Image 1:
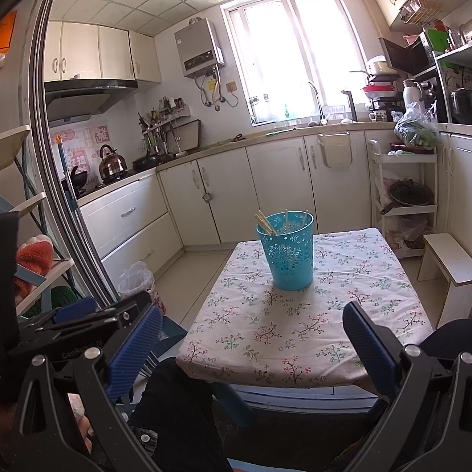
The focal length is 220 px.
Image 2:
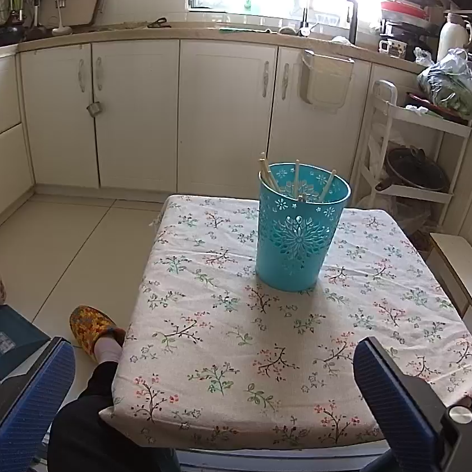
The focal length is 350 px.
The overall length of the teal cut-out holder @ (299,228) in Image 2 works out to 197mm.
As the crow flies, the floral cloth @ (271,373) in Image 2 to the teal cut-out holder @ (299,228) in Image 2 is 186mm.
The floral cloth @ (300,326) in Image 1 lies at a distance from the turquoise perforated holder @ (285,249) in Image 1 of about 163mm.
